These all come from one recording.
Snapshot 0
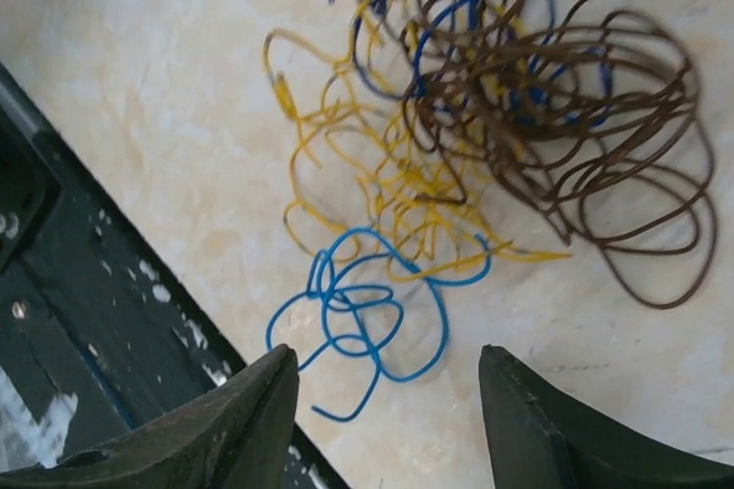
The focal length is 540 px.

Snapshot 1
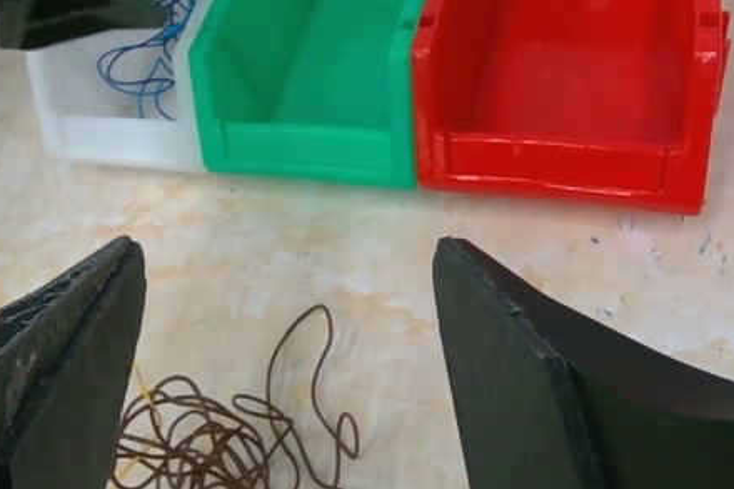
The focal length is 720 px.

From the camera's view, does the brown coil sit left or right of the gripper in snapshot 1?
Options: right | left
left
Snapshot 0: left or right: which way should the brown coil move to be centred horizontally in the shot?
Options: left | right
left
